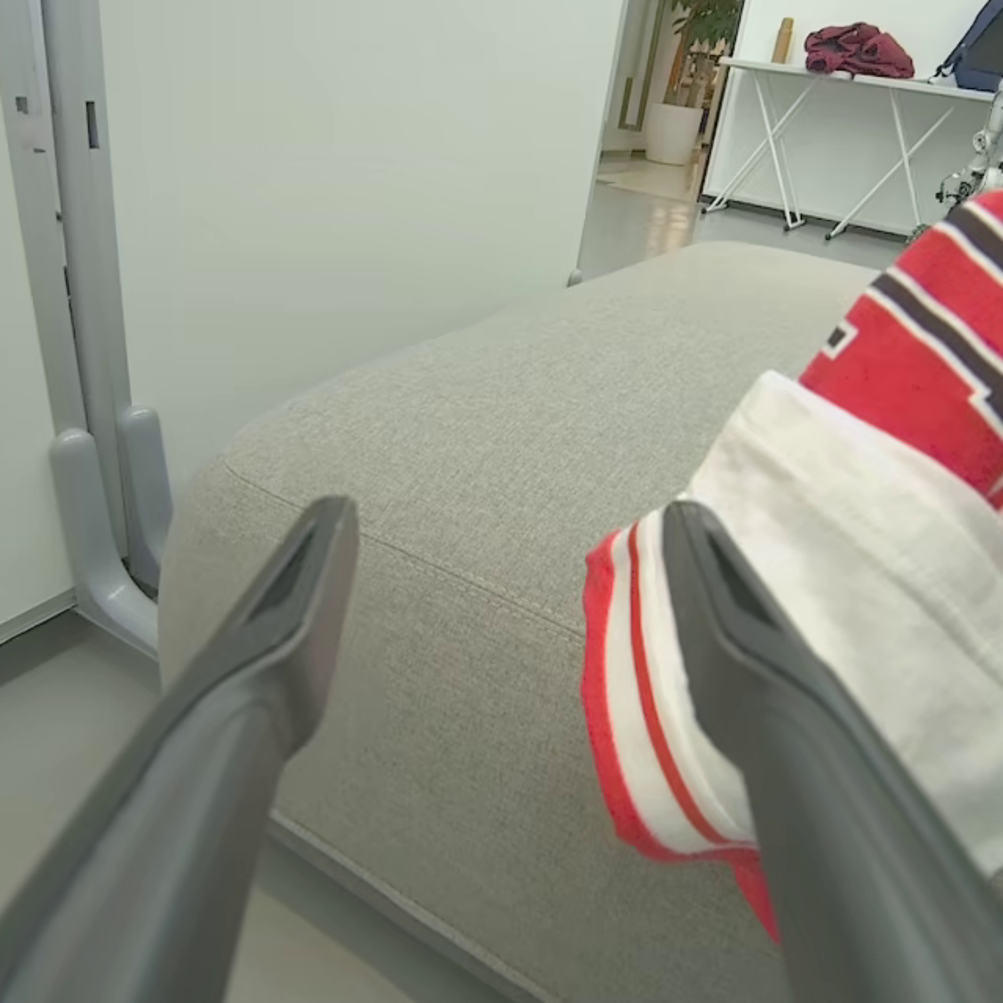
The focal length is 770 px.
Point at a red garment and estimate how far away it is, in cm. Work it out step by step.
Pixel: (857, 49)
Endpoints: (805, 44), (905, 52)
Size in the image = √((905 − 805)² + (52 − 44)²) = 100 px
Real size ≈ 42.2 cm
Depth = focal length × real size ÷ size in the image = 770 × 42.2 ÷ 100 = 324.9 cm
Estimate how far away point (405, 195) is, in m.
0.946
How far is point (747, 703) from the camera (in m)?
0.078
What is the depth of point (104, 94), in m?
0.589
